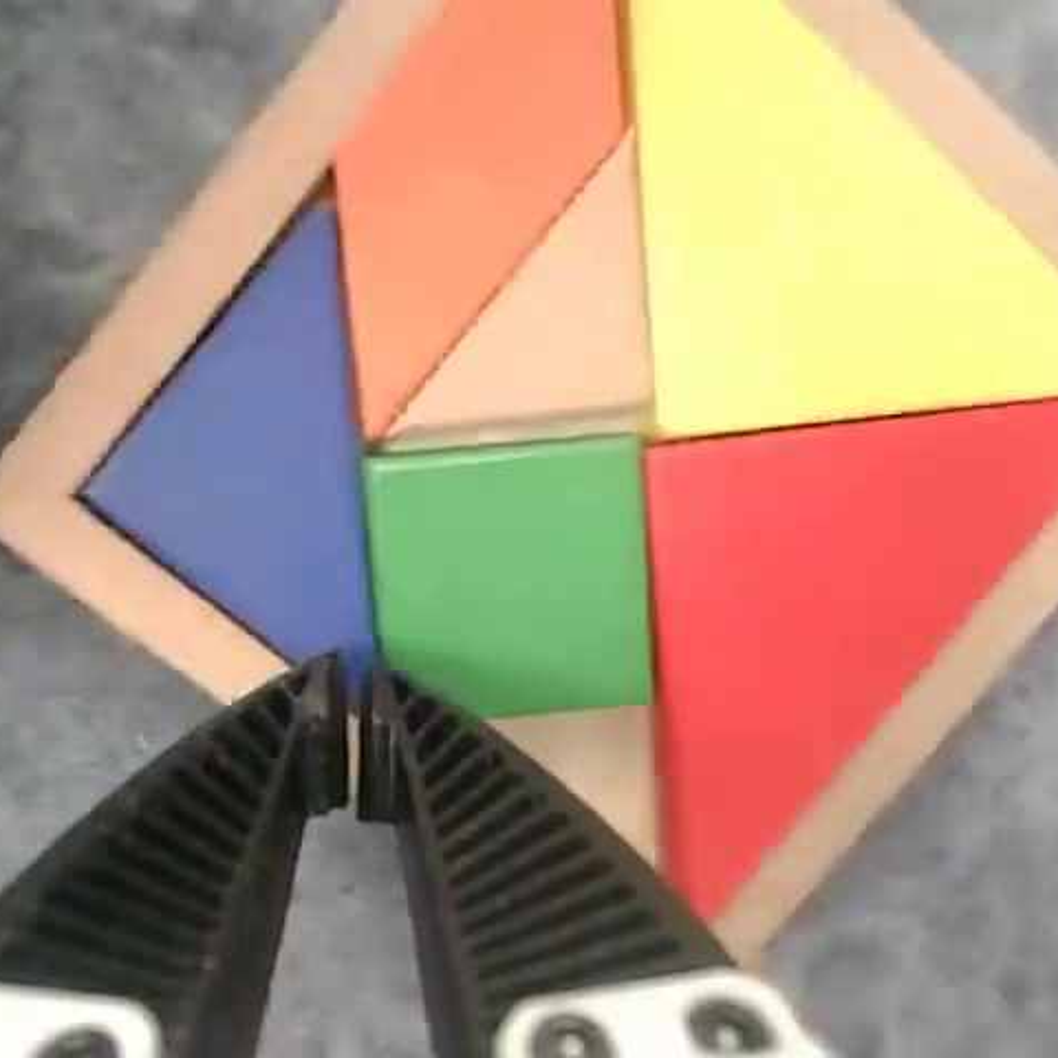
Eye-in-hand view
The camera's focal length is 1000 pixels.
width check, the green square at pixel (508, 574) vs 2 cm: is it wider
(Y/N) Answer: Y
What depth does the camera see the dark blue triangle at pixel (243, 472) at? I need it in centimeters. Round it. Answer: 12 cm
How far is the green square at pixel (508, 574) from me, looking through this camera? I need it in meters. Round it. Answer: 0.12 m
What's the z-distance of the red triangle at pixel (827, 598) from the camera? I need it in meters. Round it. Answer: 0.13 m
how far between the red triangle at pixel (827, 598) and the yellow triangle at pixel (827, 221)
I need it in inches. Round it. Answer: 2 in
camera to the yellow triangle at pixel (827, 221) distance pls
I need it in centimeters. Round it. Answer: 12 cm
